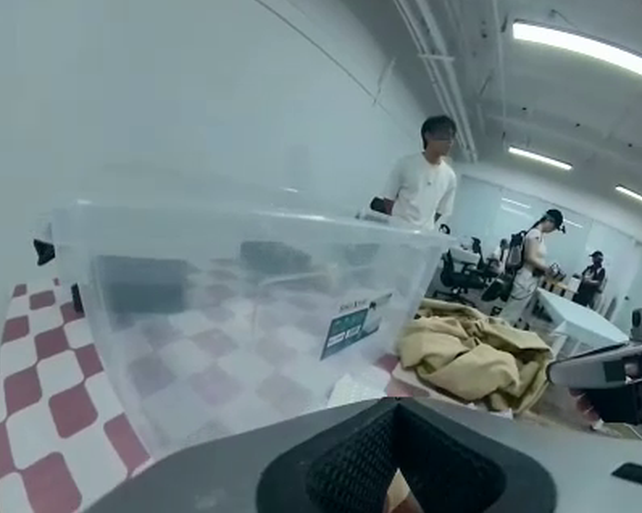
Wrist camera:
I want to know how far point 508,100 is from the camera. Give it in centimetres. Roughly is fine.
approximately 302 centimetres
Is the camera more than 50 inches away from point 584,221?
yes
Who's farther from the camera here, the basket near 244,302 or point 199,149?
point 199,149
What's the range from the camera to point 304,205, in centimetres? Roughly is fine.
approximately 70 centimetres
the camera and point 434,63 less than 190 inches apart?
yes
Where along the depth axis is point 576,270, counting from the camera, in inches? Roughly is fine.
approximately 122 inches
